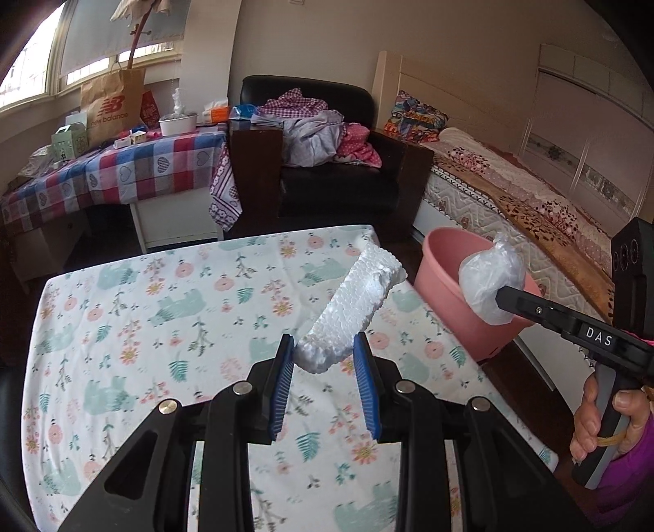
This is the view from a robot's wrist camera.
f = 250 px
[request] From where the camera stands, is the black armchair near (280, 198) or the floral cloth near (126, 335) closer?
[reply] floral cloth
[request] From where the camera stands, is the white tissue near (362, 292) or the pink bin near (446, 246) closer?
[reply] white tissue
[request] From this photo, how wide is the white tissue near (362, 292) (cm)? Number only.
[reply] 2.6
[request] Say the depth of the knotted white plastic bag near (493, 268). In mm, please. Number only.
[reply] 166
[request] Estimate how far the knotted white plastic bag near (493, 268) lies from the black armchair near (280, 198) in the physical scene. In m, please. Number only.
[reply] 0.853
